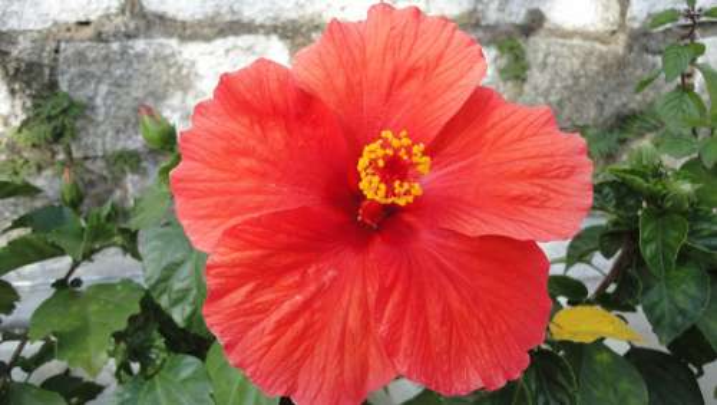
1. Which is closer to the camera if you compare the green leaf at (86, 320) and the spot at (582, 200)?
the spot at (582, 200)
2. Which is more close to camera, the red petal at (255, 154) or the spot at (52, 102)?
the red petal at (255, 154)
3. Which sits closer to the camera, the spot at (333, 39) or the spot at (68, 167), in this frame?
the spot at (333, 39)
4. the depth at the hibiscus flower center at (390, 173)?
approximately 39.7 centimetres
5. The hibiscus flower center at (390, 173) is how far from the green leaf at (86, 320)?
approximately 16.2 centimetres
